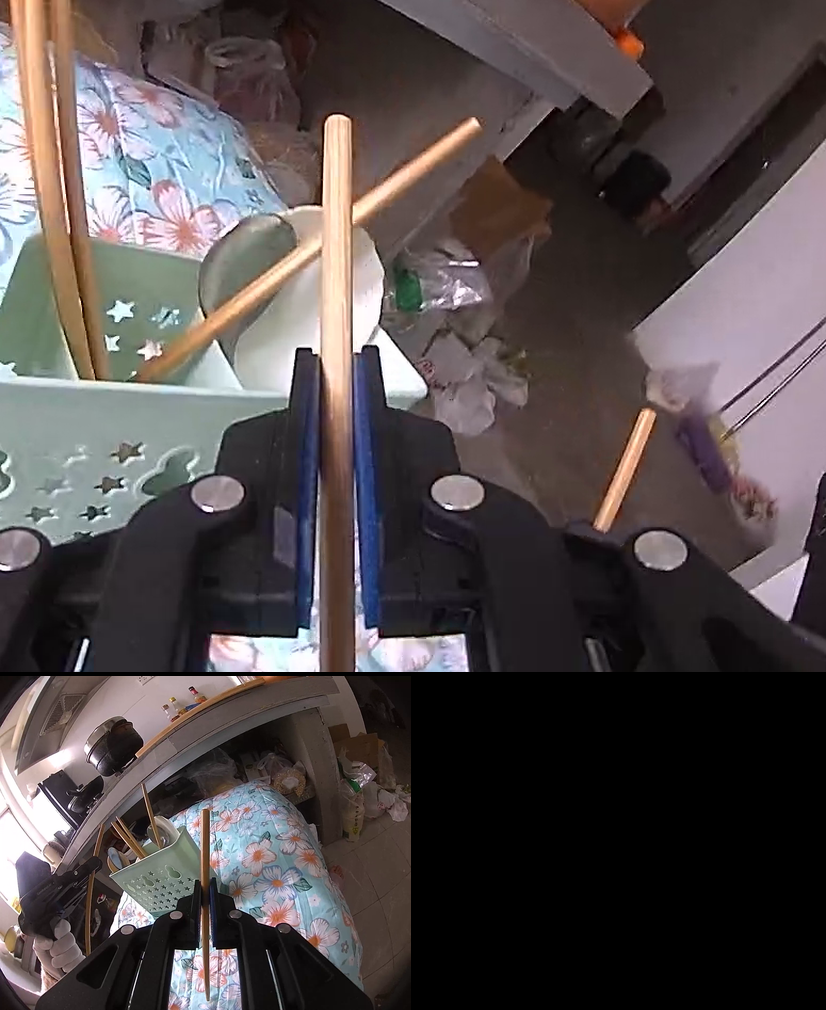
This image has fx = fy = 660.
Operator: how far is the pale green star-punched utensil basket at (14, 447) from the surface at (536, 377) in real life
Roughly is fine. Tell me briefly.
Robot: roughly 1.8 m
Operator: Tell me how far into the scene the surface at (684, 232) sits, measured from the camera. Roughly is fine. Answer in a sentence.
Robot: It's roughly 4.8 m from the lens.
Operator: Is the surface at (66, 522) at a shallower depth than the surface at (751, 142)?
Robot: Yes
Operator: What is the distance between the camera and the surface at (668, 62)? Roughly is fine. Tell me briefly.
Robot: About 4.5 m from the camera.
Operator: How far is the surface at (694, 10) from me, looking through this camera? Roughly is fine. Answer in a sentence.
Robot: I'd say 4.3 m.
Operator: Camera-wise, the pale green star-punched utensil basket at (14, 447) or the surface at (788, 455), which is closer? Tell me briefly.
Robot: Going with the pale green star-punched utensil basket at (14, 447).
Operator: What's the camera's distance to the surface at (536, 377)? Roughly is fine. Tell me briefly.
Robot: Roughly 1.9 m from the viewpoint.
